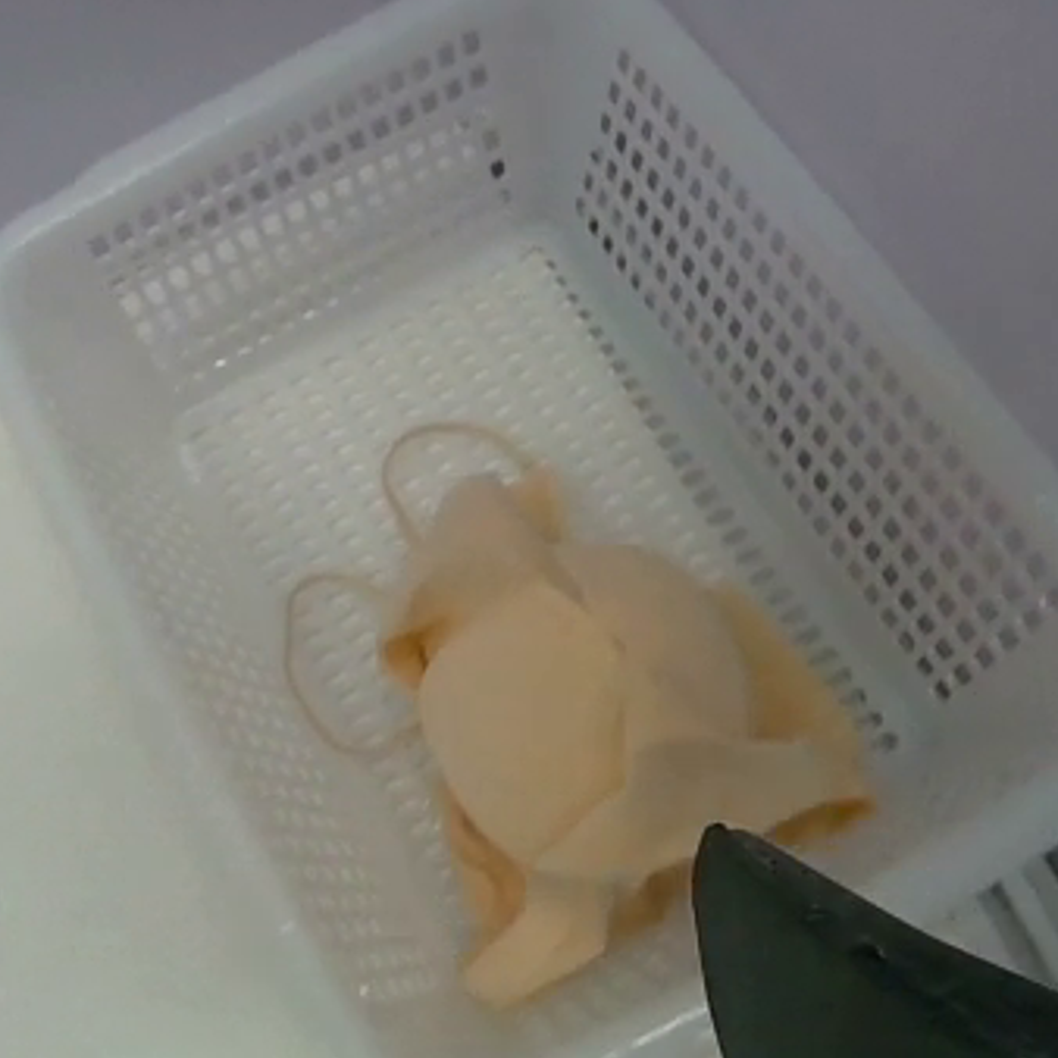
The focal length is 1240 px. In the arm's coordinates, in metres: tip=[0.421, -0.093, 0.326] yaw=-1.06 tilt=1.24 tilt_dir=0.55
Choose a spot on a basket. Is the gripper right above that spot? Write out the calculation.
Basket: at (846, 446)
Where the gripper would land: (472, 1048)
Offset right in the picture ≈ 0.135 m
Offset up in the picture ≈ 0.195 m
Picture right, in the arm's axes = (cos(yaw), sin(yaw)) = (cos(-1.06), sin(-1.06)) = (0.489, -0.872)
Picture up, in the arm's axes = (-sin(yaw), cos(yaw)) = (0.872, 0.489)
Move = offset right × picture right + offset up × picture up = 0.135 × (0.489, -0.872) + 0.195 × (0.872, 0.489) = (0.236, -0.022) m
Goal = tip + move = (0.421, -0.093) + (0.236, -0.022) = (0.657, -0.115) m
Length of the move = √(0.236² + (-0.022)²) = 0.237 m
Lined up (within 0.02 m)? 0.237 ≥ 0.02, so no
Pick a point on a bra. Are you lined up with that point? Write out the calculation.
Bra: at (602, 734)
Where the gripper would land: (472, 1048)
Offset right in the picture ≈ 0.043 m
Offset up in the picture ≈ 0.081 m
Picture right, in the arm's axes = (cos(yaw), sin(yaw)) = (cos(-1.06), sin(-1.06)) = (0.489, -0.872)
Picture up, in the arm's axes = (-sin(yaw), cos(yaw)) = (0.872, 0.489)
Move = offset right × picture right + offset up × picture up = 0.043 × (0.489, -0.872) + 0.081 × (0.872, 0.489) = (0.092, 0.002) m
Goal = tip + move = (0.421, -0.093) + (0.092, 0.002) = (0.513, -0.091) m
Length of the move = √(0.092² + 0.002²) = 0.092 m
Lined up (within 0.02 m)? 0.092 ≥ 0.02, so no
